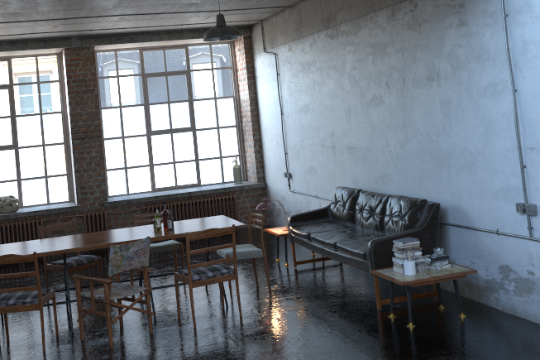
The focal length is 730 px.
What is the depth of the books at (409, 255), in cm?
736.5
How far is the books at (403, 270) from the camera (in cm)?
733.7
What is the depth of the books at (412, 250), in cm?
736.1
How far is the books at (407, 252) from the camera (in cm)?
736.0
